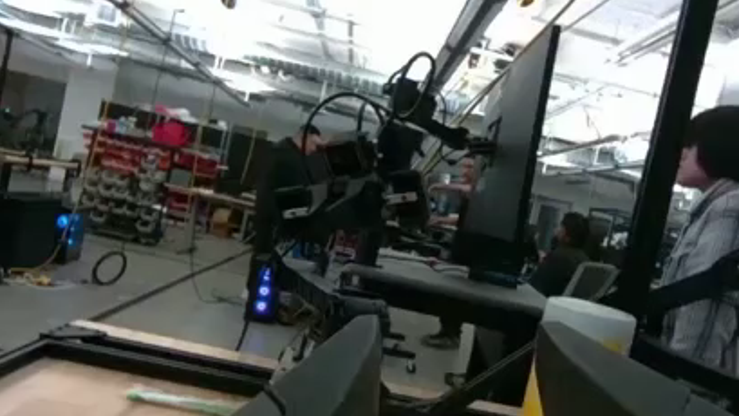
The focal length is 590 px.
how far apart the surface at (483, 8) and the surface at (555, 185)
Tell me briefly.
That's roughly 5.8 feet.
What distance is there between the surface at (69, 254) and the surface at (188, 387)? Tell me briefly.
Somewhere around 11.4 feet.
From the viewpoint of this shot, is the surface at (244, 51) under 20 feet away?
Yes
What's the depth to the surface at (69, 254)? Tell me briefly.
11.9 feet from the camera.
